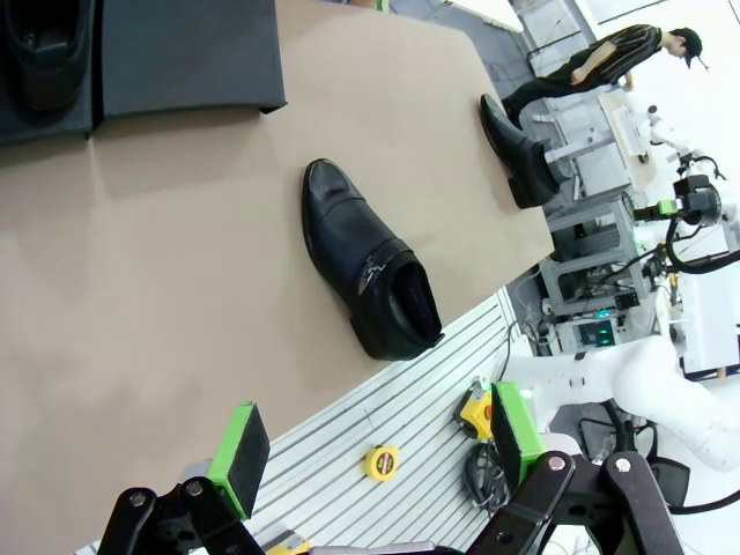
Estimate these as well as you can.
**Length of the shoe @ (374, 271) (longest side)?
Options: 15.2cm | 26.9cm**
26.9cm

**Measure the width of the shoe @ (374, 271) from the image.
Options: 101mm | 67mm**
101mm

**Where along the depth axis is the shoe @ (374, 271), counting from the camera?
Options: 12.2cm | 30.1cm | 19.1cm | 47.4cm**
47.4cm

